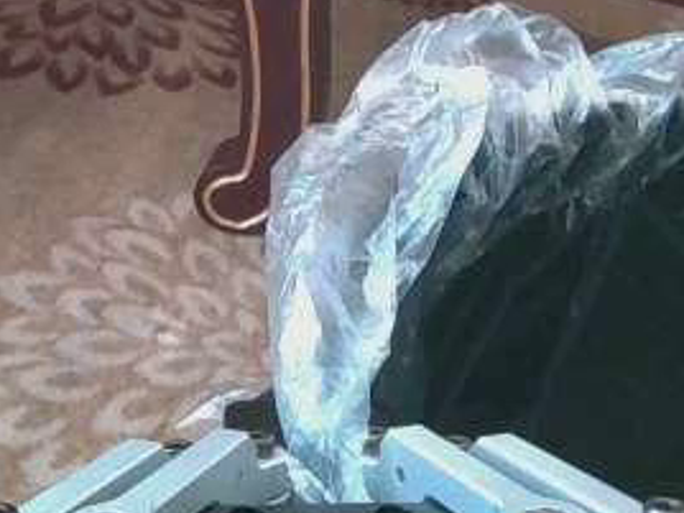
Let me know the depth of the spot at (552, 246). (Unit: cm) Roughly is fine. 24 centimeters
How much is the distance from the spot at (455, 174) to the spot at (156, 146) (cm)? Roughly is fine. 82 centimeters
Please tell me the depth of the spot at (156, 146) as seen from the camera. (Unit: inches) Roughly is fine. 39 inches
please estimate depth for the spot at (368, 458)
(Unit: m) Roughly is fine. 0.18 meters
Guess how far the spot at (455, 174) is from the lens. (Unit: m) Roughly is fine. 0.20 meters
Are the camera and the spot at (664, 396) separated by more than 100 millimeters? yes
